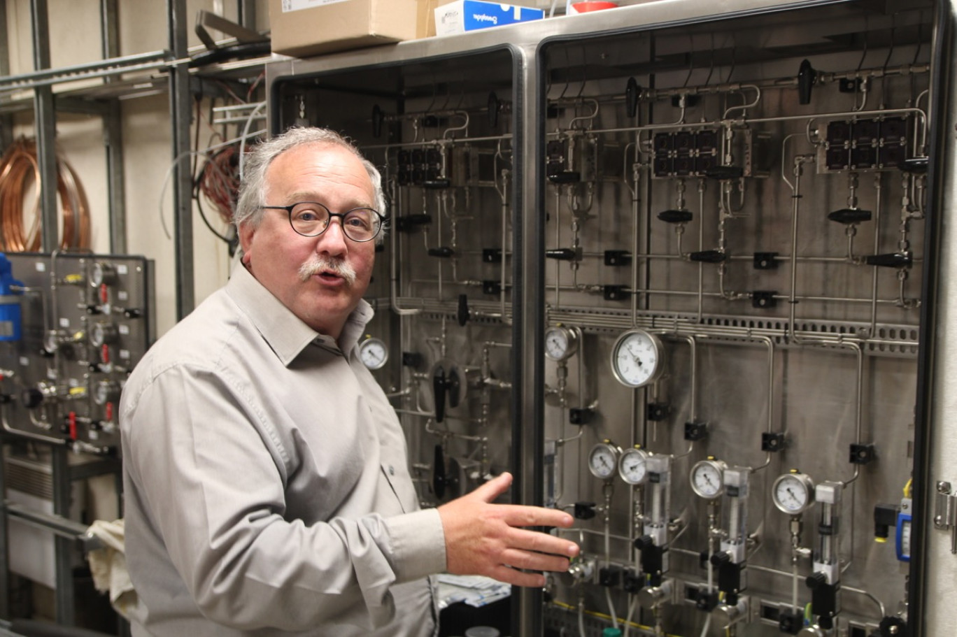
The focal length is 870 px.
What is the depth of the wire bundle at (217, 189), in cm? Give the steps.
Edge pixels: (233, 145), (223, 221)
Actual size ≈ 29.9 cm
Size in pixels = √((233 − 223)² + (221 − 145)²) = 77 px
Distance = focal length × actual size / size in pixels = 870 × 29.9 / 77 = 337.8 cm
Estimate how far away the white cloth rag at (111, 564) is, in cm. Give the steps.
Edge pixels: (104, 520), (121, 616)
Actual size ≈ 35.2 cm
Size in pixels = √((121 − 104)² + (616 − 520)²) = 97 px
Distance = focal length × actual size / size in pixels = 870 × 35.2 / 97 = 315.7 cm
